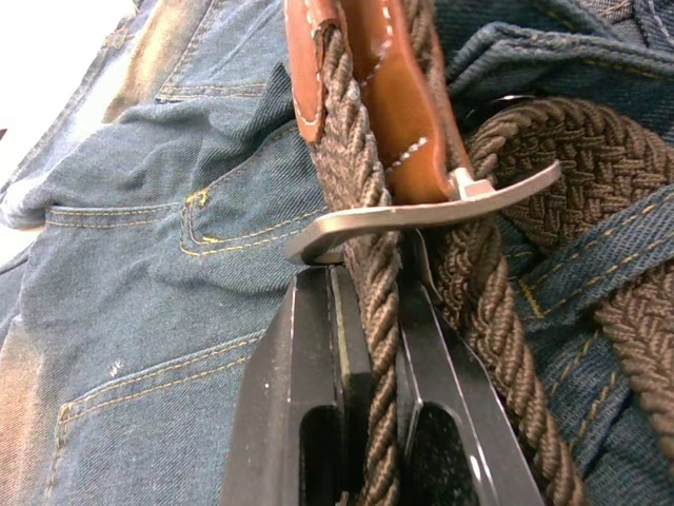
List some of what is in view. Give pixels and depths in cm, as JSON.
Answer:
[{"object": "dark brown braided belt", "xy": [369, 306], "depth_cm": 6.5}, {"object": "dull metal frame buckle", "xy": [420, 217], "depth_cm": 6.1}]

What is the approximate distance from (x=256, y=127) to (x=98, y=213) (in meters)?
0.118

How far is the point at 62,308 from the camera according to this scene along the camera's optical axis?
215mm

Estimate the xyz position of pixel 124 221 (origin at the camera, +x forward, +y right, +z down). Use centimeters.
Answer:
(21.1, -10.7, -1.4)

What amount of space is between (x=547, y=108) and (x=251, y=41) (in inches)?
7.64

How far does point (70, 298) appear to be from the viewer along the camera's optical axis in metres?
0.214

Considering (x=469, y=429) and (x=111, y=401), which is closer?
(x=469, y=429)

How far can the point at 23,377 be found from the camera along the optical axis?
0.209 m

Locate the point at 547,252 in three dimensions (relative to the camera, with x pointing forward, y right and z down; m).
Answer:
(0.093, 0.048, 0.001)

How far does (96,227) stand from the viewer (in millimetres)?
221

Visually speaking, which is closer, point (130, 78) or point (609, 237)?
point (609, 237)

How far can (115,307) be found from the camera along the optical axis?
193 mm

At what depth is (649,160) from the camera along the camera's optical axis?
80 mm

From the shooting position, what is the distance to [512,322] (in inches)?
2.63

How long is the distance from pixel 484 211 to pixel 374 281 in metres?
0.021

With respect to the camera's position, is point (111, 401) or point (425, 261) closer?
point (425, 261)

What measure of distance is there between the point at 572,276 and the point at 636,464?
3.5 centimetres

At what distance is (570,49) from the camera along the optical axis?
80 mm
